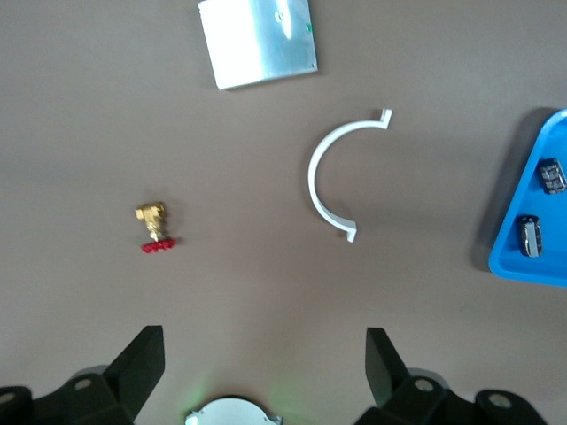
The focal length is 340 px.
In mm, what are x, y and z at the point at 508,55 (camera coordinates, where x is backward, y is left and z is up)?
(-460, -301, 218)

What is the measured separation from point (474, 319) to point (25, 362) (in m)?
0.839

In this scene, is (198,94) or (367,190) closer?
(198,94)

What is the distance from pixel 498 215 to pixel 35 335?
831mm

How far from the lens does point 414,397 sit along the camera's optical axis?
0.323 ft

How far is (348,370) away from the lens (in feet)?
2.135

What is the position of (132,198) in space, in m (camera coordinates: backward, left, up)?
(-0.534, 0.240, 0.027)

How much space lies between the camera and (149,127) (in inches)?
19.57

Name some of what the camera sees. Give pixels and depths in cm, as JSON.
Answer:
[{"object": "capacitors", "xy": [551, 174], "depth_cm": 48.6}]

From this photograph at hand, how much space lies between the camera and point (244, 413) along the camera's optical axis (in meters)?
0.673

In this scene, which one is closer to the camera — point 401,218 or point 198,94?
point 198,94

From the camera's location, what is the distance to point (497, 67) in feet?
1.528

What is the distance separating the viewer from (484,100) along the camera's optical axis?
48.0 cm

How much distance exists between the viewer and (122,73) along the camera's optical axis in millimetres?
472

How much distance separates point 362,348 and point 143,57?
1.947 feet

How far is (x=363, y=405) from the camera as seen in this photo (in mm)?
682

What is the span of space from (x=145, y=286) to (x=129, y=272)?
0.119 feet
